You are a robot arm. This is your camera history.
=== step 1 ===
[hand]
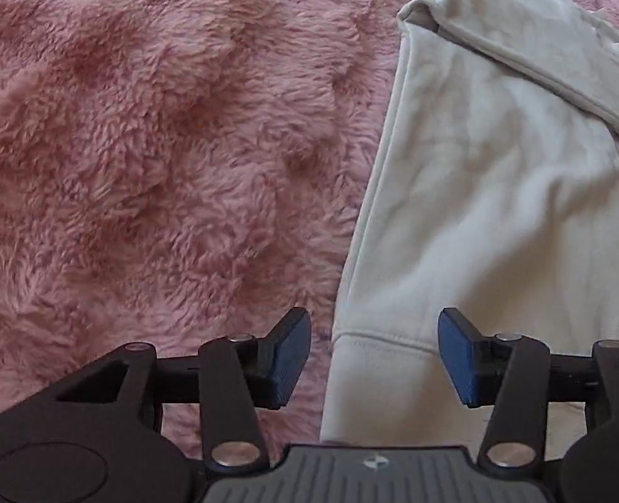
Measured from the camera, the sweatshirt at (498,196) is 10 in away.
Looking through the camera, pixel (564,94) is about 14 in away.
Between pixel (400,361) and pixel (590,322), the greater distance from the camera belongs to pixel (590,322).
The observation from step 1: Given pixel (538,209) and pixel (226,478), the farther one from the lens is pixel (538,209).
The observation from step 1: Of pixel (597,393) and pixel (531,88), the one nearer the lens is pixel (597,393).
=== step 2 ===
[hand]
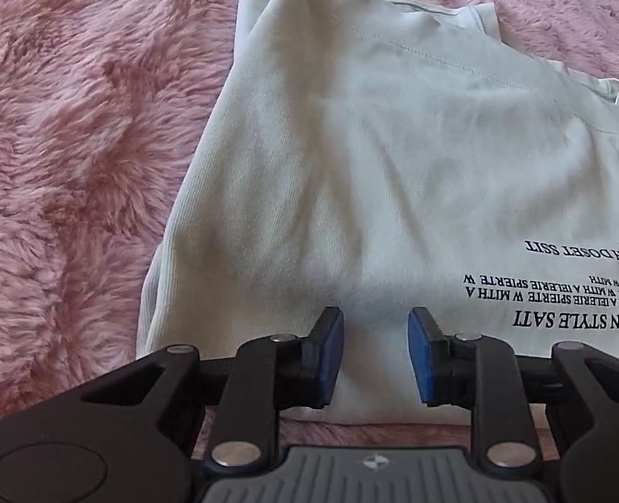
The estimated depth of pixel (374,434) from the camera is 6 in.
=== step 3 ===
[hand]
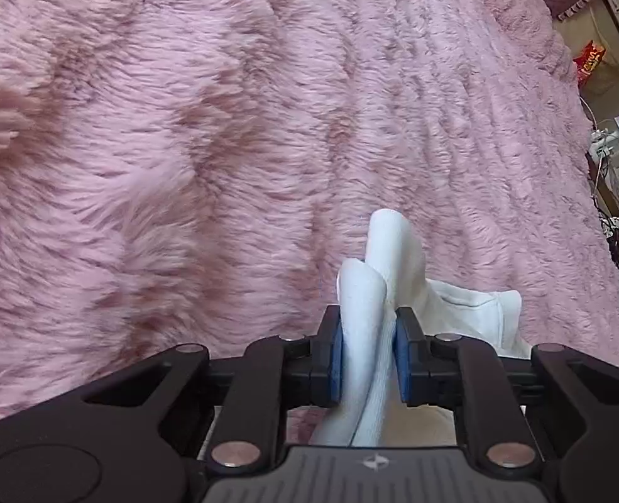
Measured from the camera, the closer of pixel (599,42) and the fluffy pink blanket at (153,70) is the fluffy pink blanket at (153,70).
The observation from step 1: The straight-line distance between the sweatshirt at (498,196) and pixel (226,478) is 10 in.
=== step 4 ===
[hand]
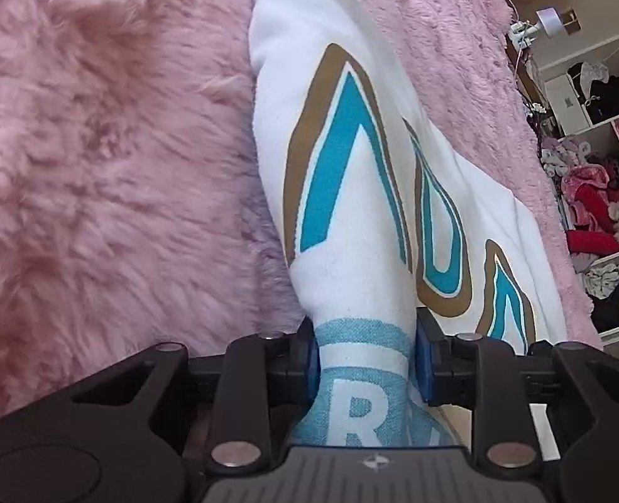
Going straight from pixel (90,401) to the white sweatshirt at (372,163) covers 4 in.
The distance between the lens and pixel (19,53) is 3 in.
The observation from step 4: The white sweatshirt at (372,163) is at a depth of 5 in.
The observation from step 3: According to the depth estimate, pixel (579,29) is 59 in from the camera.
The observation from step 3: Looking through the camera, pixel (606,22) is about 59 in away.
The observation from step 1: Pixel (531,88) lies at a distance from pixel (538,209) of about 6 in.
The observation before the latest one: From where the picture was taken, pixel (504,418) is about 3 in away.
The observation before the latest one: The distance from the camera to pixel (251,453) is 3 in.
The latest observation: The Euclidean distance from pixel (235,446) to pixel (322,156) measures 3 in.
